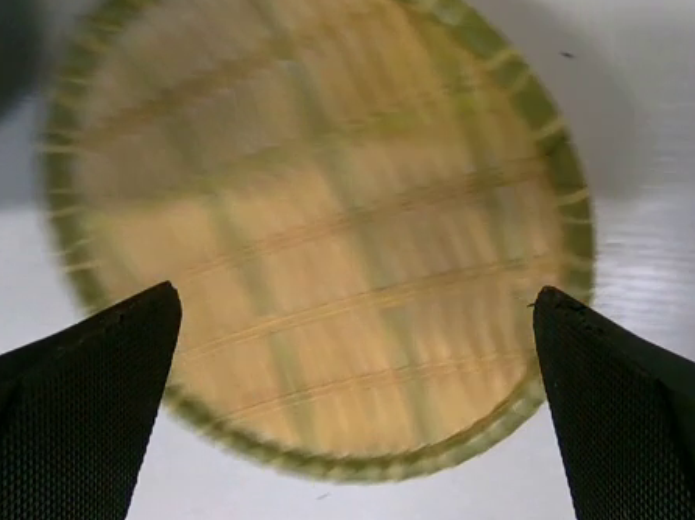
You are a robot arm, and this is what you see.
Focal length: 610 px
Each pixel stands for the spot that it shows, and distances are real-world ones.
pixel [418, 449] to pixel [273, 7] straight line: 6.2in
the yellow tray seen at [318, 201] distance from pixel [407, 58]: 2.2in
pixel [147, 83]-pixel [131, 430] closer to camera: pixel [131, 430]
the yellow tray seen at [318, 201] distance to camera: 7.8in
